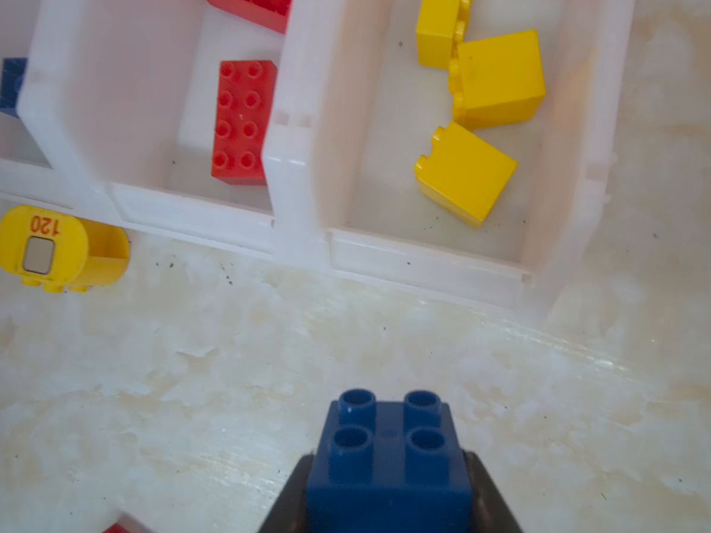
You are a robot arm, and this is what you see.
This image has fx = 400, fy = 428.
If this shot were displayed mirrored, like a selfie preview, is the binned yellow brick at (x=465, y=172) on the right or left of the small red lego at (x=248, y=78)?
left

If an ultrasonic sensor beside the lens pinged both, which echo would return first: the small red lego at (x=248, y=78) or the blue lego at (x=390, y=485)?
the blue lego

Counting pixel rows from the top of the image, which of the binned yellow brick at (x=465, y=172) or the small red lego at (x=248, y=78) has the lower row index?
the small red lego

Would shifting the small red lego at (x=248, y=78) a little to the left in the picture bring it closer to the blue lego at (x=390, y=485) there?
no

